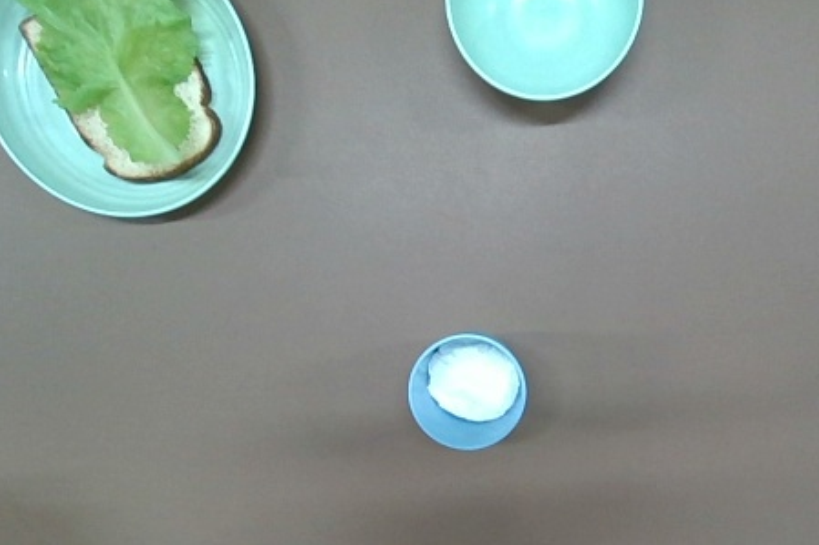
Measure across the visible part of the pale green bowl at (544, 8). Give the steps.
Physical span: about 13.8 cm
Edge pixels: (447, 17), (641, 17)
Span in the image = 641 - 447 = 194 px
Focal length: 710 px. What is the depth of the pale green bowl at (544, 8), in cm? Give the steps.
Depth = focal length * physical span / span in the image = 710 * 13.8 / 194 = 50.5 cm
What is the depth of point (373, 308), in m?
0.572
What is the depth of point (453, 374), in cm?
57.5
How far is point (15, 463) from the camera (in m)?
0.592
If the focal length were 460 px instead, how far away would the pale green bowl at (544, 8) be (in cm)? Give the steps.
Depth = focal length * physical span / span in the image = 460 * 13.8 / 194 = 32.7 cm
